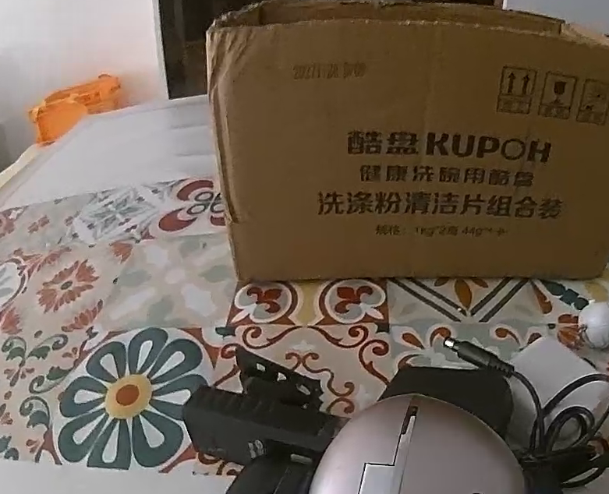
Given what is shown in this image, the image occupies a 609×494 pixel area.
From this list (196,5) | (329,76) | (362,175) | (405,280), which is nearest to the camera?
(329,76)

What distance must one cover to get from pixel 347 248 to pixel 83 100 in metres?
1.439

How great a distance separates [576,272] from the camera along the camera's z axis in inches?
10.36

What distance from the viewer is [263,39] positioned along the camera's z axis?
20.1 centimetres

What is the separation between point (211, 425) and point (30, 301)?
0.215 meters

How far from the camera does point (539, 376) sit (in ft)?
0.577

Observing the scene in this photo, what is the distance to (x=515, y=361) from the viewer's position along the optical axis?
0.186 metres

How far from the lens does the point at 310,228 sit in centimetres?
25.7

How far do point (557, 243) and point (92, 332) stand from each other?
284mm

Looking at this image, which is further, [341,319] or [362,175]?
[341,319]

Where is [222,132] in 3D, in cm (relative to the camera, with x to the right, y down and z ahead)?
(-4.1, -5.7, 22.8)

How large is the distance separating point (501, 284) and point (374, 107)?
0.135 m

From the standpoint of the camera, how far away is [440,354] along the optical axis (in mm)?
231

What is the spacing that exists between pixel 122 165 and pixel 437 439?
0.483 metres

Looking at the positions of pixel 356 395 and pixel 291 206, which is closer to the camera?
pixel 356 395

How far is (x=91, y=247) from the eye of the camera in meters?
0.360

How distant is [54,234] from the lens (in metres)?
0.390

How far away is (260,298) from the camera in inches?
11.05

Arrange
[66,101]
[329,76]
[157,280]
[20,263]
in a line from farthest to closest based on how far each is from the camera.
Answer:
[66,101]
[20,263]
[157,280]
[329,76]

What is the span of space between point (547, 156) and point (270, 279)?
0.548 ft

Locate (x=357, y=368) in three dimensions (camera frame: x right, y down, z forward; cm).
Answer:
(2.6, 6.0, 22.9)

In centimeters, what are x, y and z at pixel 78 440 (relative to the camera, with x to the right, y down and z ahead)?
(-11.9, 8.8, 21.0)
